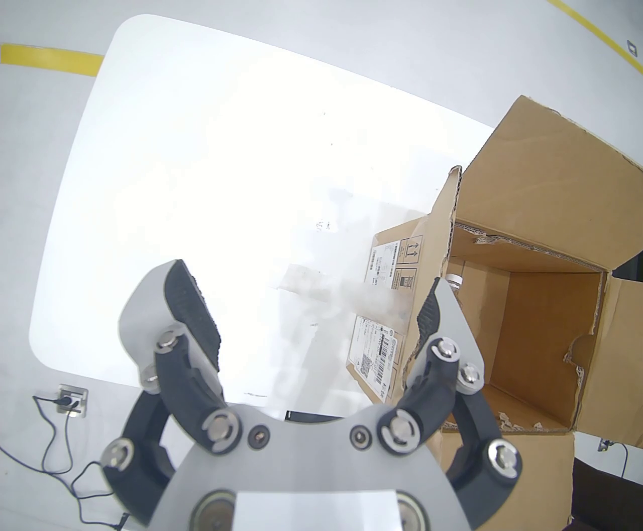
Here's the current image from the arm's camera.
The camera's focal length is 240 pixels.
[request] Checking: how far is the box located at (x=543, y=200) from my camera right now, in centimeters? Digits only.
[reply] 23.4
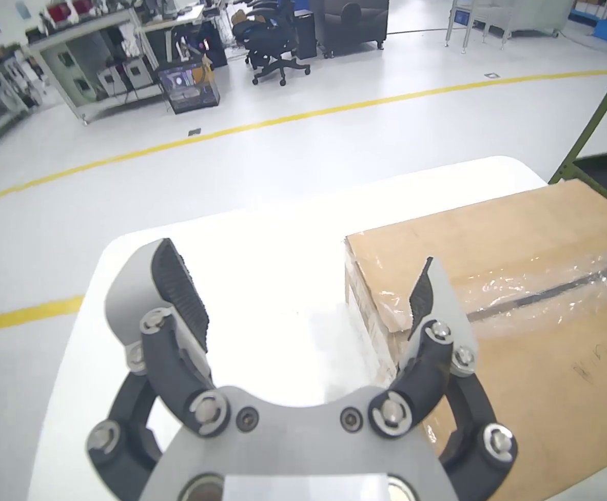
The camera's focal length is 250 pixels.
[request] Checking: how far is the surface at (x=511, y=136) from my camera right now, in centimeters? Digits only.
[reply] 157.9
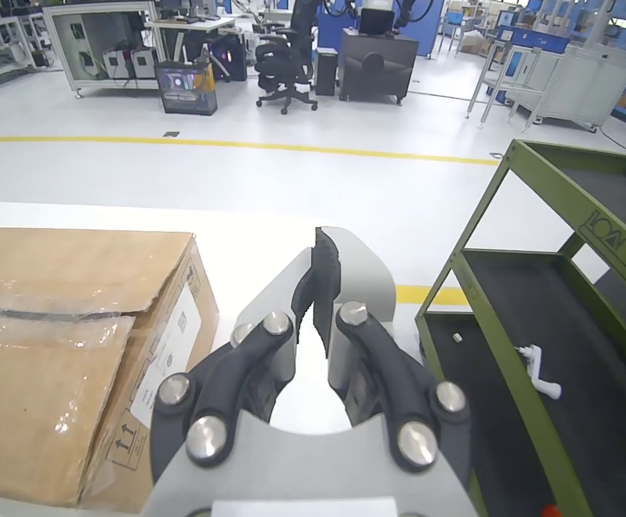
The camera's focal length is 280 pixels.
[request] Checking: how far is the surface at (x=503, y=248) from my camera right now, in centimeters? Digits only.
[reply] 149.1
